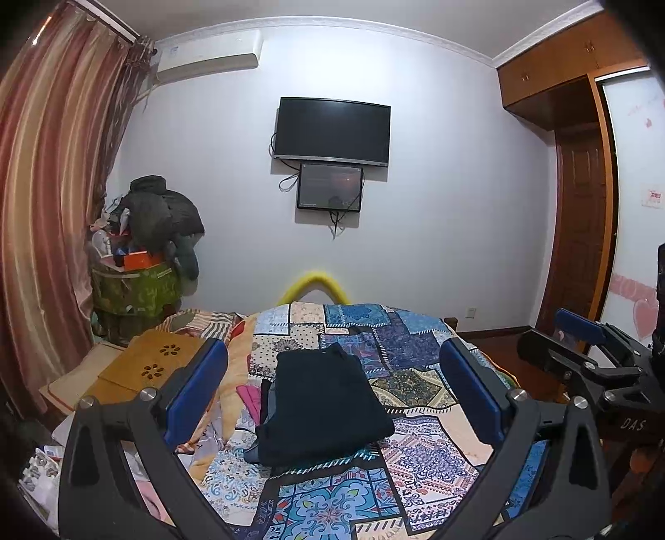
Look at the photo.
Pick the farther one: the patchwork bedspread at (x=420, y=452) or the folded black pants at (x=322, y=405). the folded black pants
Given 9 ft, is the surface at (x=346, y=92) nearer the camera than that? yes
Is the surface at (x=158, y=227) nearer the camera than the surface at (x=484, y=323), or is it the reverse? The closer one is the surface at (x=158, y=227).
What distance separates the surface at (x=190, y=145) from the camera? It's 4.7 ft away.
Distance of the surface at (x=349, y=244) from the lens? It's 5.5 ft away.
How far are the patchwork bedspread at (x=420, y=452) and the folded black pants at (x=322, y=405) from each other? Estimated: 0.7 ft.
